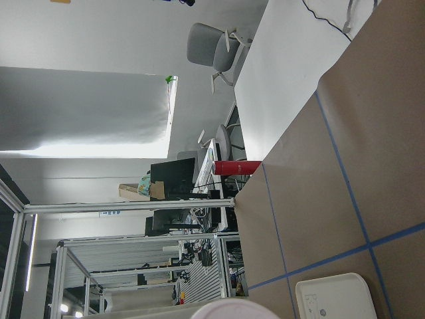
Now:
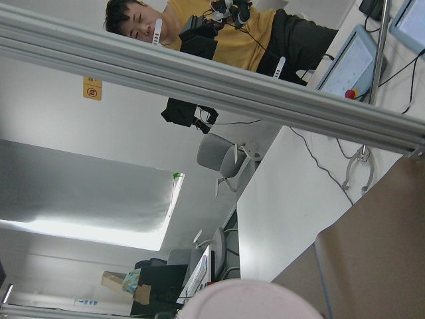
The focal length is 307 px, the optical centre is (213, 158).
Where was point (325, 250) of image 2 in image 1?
[328, 93]
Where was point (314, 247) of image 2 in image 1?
[316, 94]
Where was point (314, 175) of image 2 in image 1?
[312, 29]
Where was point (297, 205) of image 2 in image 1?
[296, 68]
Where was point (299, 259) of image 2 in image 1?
[301, 113]
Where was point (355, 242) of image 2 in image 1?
[359, 72]
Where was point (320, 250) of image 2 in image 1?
[322, 94]
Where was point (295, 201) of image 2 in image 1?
[294, 64]
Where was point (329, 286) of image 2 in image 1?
[332, 126]
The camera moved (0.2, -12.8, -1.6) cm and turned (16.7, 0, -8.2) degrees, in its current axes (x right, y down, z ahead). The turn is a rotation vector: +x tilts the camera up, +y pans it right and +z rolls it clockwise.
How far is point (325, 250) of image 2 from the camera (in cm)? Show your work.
Match in image 1: (328, 93)
Lens distortion: small
With the camera's turn undone = (328, 93) rotated by (-16.7, 0, 8.2) degrees = (328, 200)
Disparity in y = 200 - 250 = -50 px
Pixels from centre = 200 - 158 = 42 px
Depth = (focal length · move down - pixels from centre · move ahead) / disparity = (307 · (-12.8) - 42 · (-1.6)) / (-50) = (-3929.6 - (-67.2)) / (-50) = -3862.4 / (-50) = 77.2 cm
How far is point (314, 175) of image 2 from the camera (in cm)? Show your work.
Match in image 1: (312, 29)
Lens distortion: small
With the camera's turn undone = (312, 29) rotated by (-16.7, 0, 8.2) degrees = (315, 139)
Disparity in y = 139 - 175 = -36 px
Pixels from centre = 139 - 158 = -19 px
Depth = (focal length · move down - pixels from centre · move ahead) / disparity = (307 · (-12.8) - (-19) · (-1.6)) / (-36) = (-3929.6 - 30.4) / (-36) = -3960 / (-36) = 110.0 cm
